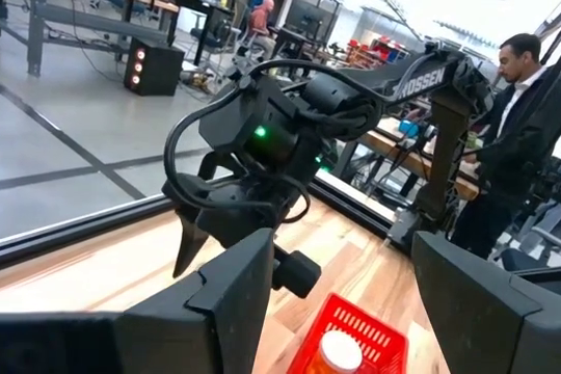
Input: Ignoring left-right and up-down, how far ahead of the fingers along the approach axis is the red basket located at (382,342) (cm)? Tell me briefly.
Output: About 23.4 cm along the axis.
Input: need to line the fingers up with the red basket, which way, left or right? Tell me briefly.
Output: The answer is right.
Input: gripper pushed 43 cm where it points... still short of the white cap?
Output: no
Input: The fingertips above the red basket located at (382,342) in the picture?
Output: Yes.
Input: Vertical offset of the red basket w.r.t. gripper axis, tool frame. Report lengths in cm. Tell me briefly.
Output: I'd say 26.8 cm down.
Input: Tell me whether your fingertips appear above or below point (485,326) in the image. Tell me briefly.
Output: The fingertips appear above point (485,326) in the image.
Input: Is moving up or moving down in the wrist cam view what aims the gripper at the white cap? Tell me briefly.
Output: Shift down, then it points at the white cap.
